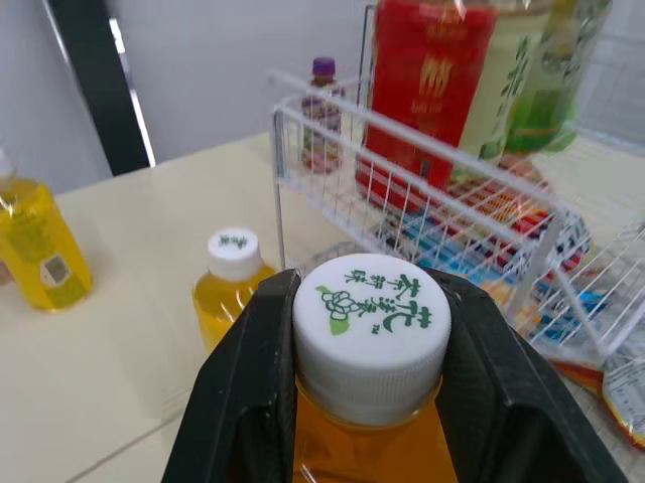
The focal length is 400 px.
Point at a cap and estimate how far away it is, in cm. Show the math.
Pixel: (373, 314)
Edges: (371, 255), (371, 425)
Apparent span = 425 - 255 = 170 px
Actual span: about 3.5 cm
Distance = focal length * actual span / apparent span = 400 * 3.5 / 170 = 8.2 cm
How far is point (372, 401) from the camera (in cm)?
7.2
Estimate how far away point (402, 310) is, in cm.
7.7
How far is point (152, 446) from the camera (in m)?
0.286
